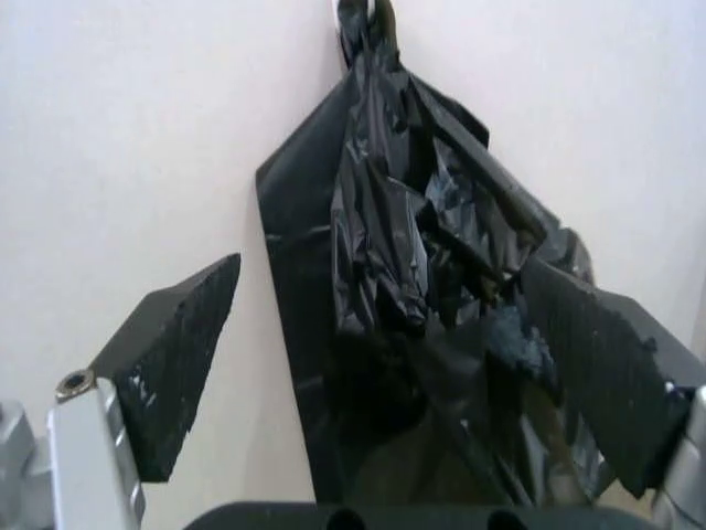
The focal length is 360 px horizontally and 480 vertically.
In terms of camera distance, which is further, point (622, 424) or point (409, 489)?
point (409, 489)

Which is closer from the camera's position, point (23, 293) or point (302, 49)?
point (23, 293)

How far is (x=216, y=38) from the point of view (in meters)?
0.323

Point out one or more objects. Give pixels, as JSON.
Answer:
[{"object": "crumpled black film", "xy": [408, 277]}]

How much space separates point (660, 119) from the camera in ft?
2.158

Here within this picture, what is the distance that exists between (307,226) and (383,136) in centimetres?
10.3

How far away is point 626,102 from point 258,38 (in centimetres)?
62.2

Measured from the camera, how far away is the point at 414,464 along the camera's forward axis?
0.382 m

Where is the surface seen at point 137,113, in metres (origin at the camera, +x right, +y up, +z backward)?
(-0.188, 0.100, -0.305)

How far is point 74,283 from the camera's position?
0.996 feet

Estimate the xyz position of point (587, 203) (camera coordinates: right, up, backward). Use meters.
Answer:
(0.398, 0.080, -0.602)

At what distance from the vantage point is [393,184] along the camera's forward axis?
0.354 meters

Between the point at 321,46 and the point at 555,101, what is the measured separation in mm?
375

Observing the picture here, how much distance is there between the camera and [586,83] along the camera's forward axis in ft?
1.826

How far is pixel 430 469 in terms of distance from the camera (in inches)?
15.23

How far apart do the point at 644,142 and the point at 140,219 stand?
811mm

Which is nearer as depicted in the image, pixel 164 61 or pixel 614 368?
pixel 614 368

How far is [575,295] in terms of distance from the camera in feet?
0.316
